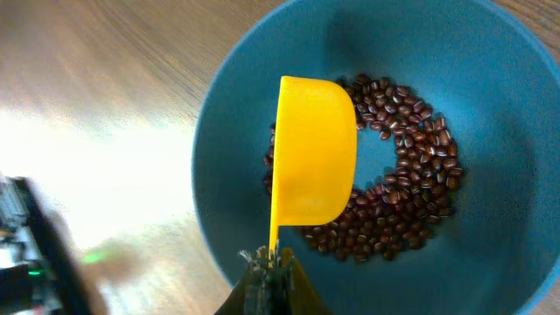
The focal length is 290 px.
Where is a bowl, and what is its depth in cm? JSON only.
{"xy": [451, 47], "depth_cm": 12.9}
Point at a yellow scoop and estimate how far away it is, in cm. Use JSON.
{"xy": [316, 135], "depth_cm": 10.1}
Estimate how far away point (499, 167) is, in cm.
13.2
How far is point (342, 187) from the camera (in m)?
0.106
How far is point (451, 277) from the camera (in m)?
0.136
